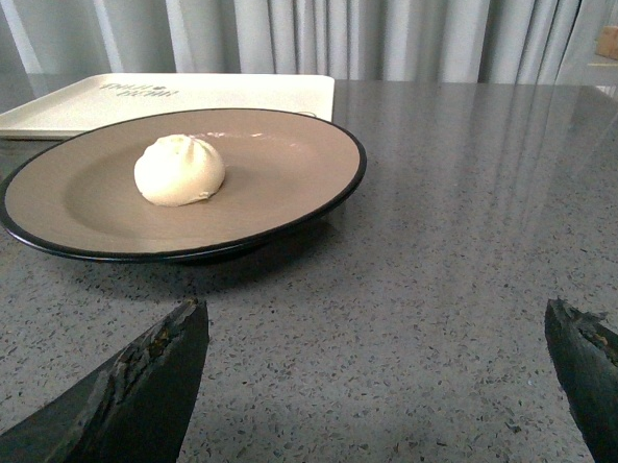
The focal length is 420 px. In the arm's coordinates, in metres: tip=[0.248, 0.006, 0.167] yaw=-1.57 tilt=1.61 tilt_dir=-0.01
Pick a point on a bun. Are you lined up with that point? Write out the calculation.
Bun: pixel (179, 169)
Going straight down, the gripper lands: below the image
Gap right in the image ≈ -0.105 m
Gap up in the image ≈ 0.168 m
Image right, in the arm's axes = (cos(yaw), sin(yaw)) = (cos(-1.57), sin(-1.57)) = (0.001, -1.000)
Image up, in the arm's axes = (-sin(yaw), cos(yaw)) = (1.000, 0.001)
Move = gap right × image right + gap up × image up = -0.105 × (0.001, -1.000) + 0.168 × (1.000, 0.001) = (0.168, 0.105) m
Goal = tip + move = (0.248, 0.006) + (0.168, 0.105) = (0.416, 0.111) m
Distance to move = √(0.168² + 0.105²) = 0.198 m
Lined up (within 0.02 m)? 0.198 ≥ 0.02, so no
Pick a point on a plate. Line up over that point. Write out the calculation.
Plate: pixel (293, 187)
Going straight down, the gripper lands: below the image
Gap right in the image ≈ -0.037 m
Gap up in the image ≈ 0.192 m
Image right, in the arm's axes = (cos(yaw), sin(yaw)) = (cos(-1.57), sin(-1.57)) = (0.001, -1.000)
Image up, in the arm's axes = (-sin(yaw), cos(yaw)) = (1.000, 0.001)
Move = gap right × image right + gap up × image up = -0.037 × (0.001, -1.000) + 0.192 × (1.000, 0.001) = (0.192, 0.037) m
Goal = tip + move = (0.248, 0.006) + (0.192, 0.037) = (0.440, 0.043) m
Distance to move = √(0.192² + 0.037²) = 0.196 m
Lined up to begin with (within 0.02 m)? 0.196 ≥ 0.02, so no
